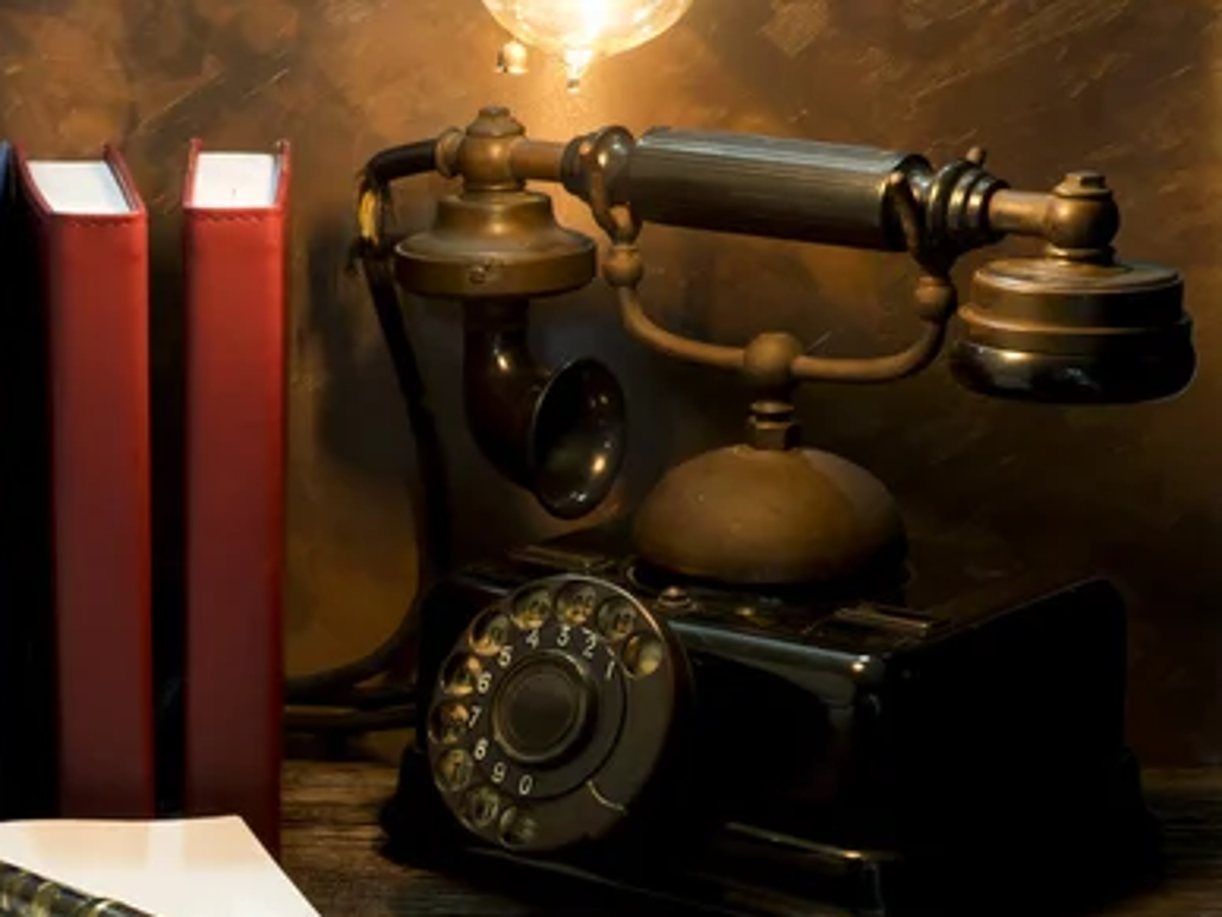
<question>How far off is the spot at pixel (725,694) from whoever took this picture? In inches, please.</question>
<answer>44 in.</answer>
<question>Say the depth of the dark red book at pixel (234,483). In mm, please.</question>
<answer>1143 mm.</answer>
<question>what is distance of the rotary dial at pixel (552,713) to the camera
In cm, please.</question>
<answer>111 cm.</answer>
